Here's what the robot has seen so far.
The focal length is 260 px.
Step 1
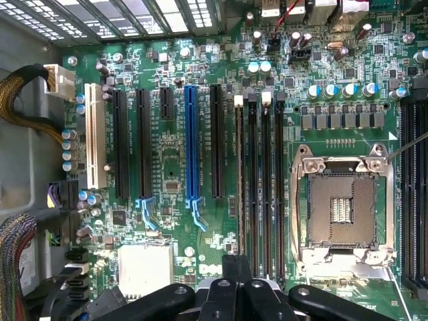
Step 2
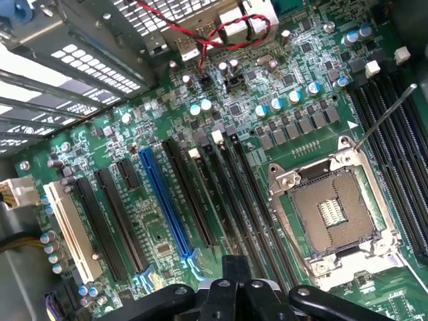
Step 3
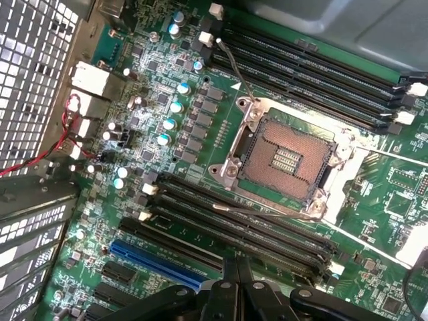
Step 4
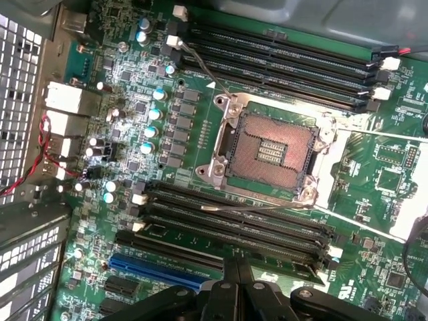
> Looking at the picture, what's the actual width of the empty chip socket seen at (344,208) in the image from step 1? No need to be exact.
5 cm
